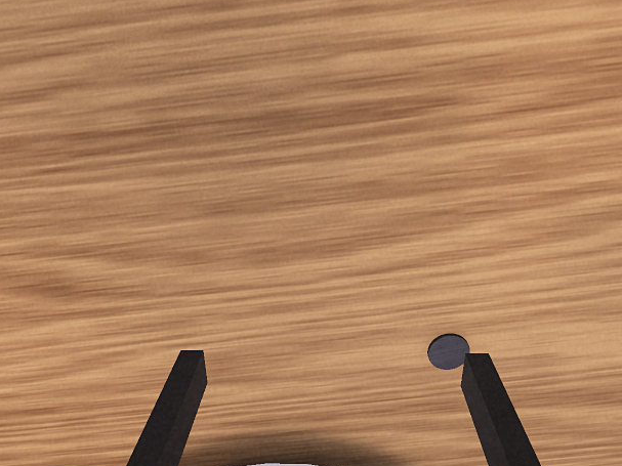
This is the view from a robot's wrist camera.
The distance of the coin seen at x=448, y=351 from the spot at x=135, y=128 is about 163 millimeters.
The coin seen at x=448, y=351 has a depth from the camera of 221 millimeters.
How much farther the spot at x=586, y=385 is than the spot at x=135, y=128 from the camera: 44 millimeters.
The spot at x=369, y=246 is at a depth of 204 millimeters.
